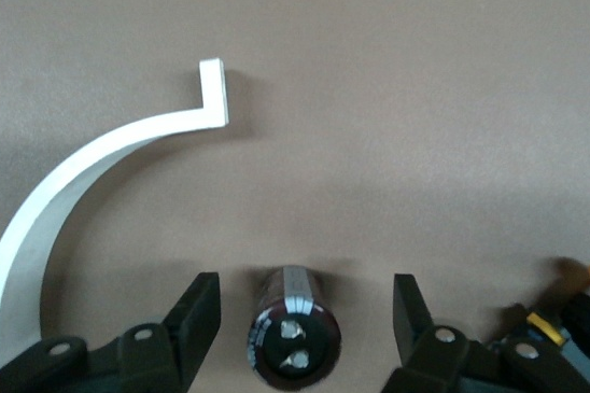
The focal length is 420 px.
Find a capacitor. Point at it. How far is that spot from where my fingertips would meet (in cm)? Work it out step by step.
Where the fingertips would meet: at (305, 306), depth ≈ 16.4 cm
Capacitor: at (293, 340), depth ≈ 12.7 cm
Ahead = object depth - fingertip depth = 12.7 - 16.4 = -3.7 cm
Right of the fingertips ≈ -0.1 cm
Down from the fingertips ≈ -0.4 cm
Distance = √(ahead² + right² + down²) = √((-3.7)² + (-0.1)² + (-0.4)²) = 3.7 cm
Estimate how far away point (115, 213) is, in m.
0.168
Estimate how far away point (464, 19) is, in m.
0.193
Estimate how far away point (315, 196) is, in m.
0.180
